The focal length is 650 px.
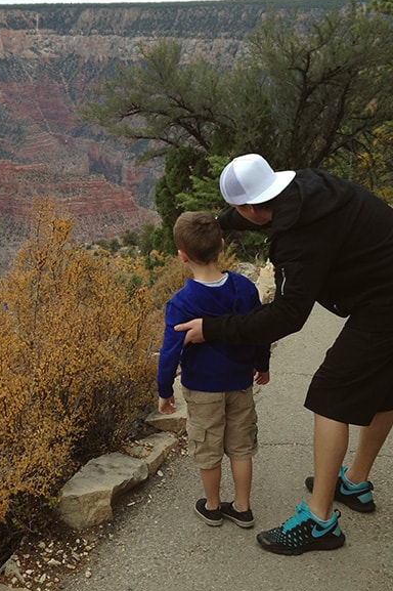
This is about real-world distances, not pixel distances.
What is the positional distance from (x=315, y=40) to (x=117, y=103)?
18.3 feet

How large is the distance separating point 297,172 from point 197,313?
0.71 m

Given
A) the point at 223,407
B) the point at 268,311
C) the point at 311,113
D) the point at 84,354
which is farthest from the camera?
the point at 311,113

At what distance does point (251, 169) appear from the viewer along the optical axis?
7.87 feet

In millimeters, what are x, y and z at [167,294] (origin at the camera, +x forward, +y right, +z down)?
(9114, -408, -18)

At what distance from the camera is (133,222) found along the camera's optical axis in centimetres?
7737

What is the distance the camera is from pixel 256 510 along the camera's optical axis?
3283 mm

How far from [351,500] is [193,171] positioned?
54.5 ft

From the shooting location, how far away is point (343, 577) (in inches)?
110

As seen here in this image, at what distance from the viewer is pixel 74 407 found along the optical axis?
3.59 m

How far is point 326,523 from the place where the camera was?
2.90 meters

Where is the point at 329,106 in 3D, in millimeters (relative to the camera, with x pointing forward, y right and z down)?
(18012, 3702, -5287)

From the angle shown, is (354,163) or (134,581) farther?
(354,163)

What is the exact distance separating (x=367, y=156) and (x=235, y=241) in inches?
245

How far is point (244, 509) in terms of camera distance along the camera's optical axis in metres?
3.12

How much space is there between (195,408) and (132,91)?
52.4ft

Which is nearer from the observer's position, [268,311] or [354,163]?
[268,311]

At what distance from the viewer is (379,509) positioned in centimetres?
327

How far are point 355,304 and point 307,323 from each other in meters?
4.42

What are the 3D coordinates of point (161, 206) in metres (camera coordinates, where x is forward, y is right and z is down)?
(20.17, -1.10, -2.78)

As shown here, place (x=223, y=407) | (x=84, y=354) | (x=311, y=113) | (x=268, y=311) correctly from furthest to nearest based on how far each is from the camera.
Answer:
(x=311, y=113)
(x=84, y=354)
(x=223, y=407)
(x=268, y=311)

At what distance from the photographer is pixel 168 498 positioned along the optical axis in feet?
11.4

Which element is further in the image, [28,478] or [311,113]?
[311,113]
